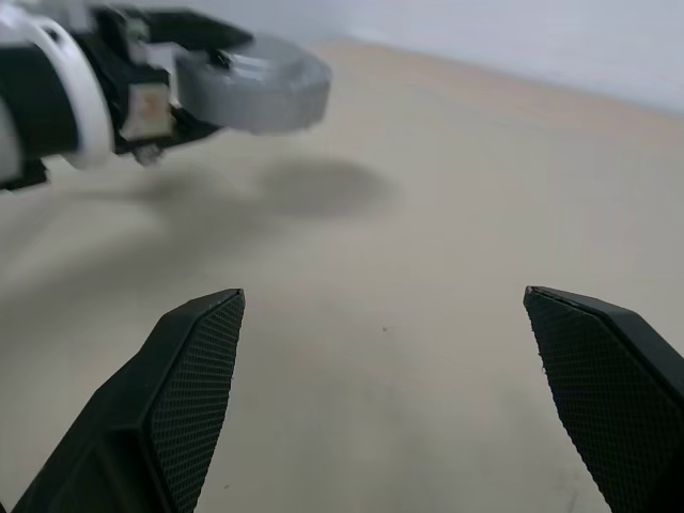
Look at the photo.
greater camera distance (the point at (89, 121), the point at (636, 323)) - The point at (89, 121)
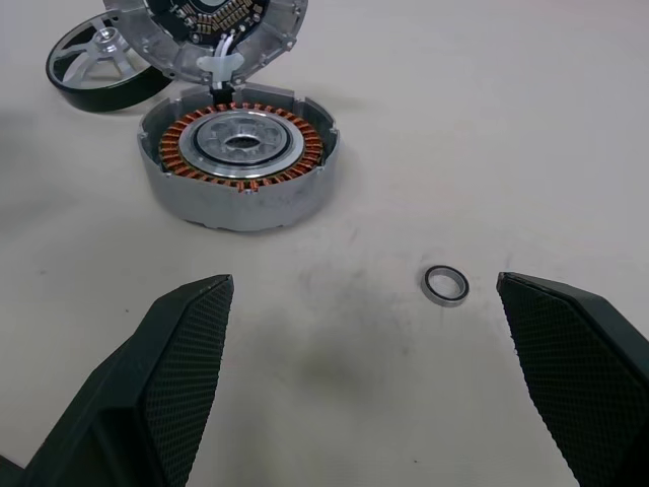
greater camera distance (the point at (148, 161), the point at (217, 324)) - The point at (148, 161)
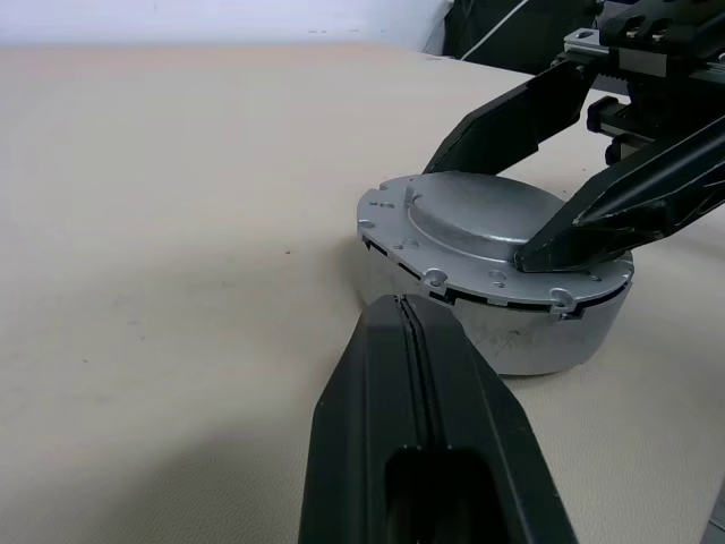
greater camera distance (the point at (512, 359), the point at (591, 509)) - The point at (512, 359)
